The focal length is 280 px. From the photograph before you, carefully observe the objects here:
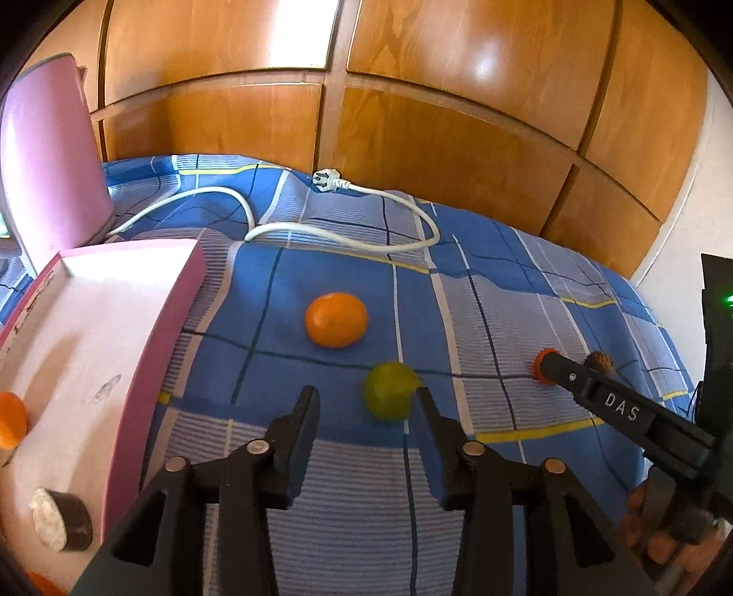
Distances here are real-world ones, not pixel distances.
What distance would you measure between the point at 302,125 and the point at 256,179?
0.304ft

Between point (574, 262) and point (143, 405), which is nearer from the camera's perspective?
point (143, 405)

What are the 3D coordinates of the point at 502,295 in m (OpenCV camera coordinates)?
(0.136, -0.023, 0.251)

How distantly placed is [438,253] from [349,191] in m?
0.145

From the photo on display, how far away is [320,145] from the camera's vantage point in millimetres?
318

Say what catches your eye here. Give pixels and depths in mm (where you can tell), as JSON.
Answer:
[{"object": "pink box", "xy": [151, 349], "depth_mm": 115}, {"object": "orange fruit", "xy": [12, 420]}, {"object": "green fruit", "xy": [391, 391], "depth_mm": 138}]

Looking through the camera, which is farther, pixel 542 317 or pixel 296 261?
pixel 542 317

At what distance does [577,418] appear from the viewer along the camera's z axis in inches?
6.60

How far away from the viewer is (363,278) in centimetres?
22.3

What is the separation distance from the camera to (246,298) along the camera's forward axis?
187 mm

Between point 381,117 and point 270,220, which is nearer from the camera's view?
point 270,220

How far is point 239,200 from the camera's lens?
284 millimetres

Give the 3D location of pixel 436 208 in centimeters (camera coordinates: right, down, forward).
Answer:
(9.6, -14.5, 34.2)

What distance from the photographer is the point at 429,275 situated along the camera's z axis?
9.75 inches

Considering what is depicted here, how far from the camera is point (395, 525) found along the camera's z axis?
0.108 metres

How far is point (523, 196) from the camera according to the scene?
364 millimetres

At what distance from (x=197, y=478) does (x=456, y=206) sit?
431 mm

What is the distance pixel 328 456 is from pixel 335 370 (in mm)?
54
